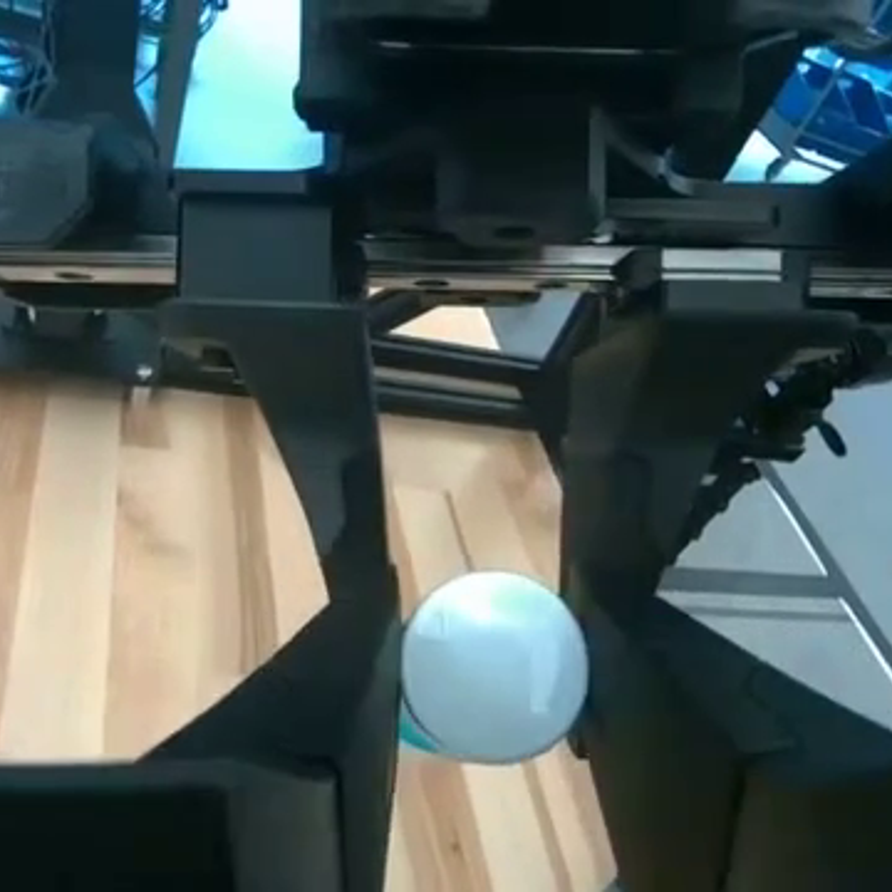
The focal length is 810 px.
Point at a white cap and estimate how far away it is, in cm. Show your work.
Position in the image: (496, 647)
Edge pixels: (494, 573), (494, 761)
Size in the image = 761 - 573 = 188 px
True size: about 2.1 cm
Depth = focal length * true size / size in the image = 810 * 2.1 / 188 = 9.0 cm
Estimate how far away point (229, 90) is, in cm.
275.6
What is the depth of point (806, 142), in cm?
409.8
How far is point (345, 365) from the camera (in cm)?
11.5
